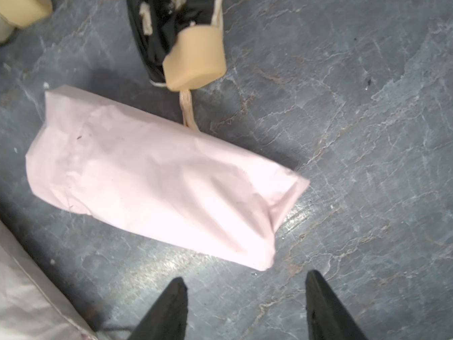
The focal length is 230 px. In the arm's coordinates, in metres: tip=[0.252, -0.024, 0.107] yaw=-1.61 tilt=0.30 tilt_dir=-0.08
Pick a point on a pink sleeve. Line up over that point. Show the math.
Pink sleeve: at (156, 187)
Where the gripper would land: (242, 223)
Offset right in the image ≈ -0.064 m
Offset up in the image ≈ 0.025 m
Image right, in the arm's axes = (cos(yaw), sin(yaw)) = (cos(-1.61), sin(-1.61)) = (-0.039, -0.999)
Image up, in the arm's axes = (-sin(yaw), cos(yaw)) = (0.999, -0.039)
Move = offset right · image right + offset up · image up = -0.064 · (-0.039, -0.999) + 0.025 · (0.999, -0.039) = (0.027, 0.063) m
New position = tip + move = (0.252, -0.024) + (0.027, 0.063) = (0.279, 0.039) m
Distance to move = √(0.027² + 0.063²) = 0.069 m
Lined up before the move (within 0.02 m)? 0.069 ≥ 0.02, so no
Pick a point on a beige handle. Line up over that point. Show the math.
Beige handle: at (196, 62)
Where the gripper would land: (242, 223)
Offset right in the image ≈ -0.028 m
Offset up in the image ≈ 0.099 m
Image right, in the arm's axes = (cos(yaw), sin(yaw)) = (cos(-1.61), sin(-1.61)) = (-0.039, -0.999)
Image up, in the arm's axes = (-sin(yaw), cos(yaw)) = (0.999, -0.039)
Move = offset right · image right + offset up · image up = -0.028 · (-0.039, -0.999) + 0.099 · (0.999, -0.039) = (0.100, 0.024) m
New position = tip + move = (0.252, -0.024) + (0.100, 0.024) = (0.352, 0.000) m
Distance to move = √(0.100² + 0.024²) = 0.103 m
Lined up before the move (within 0.02 m)? 0.103 ≥ 0.02, so no
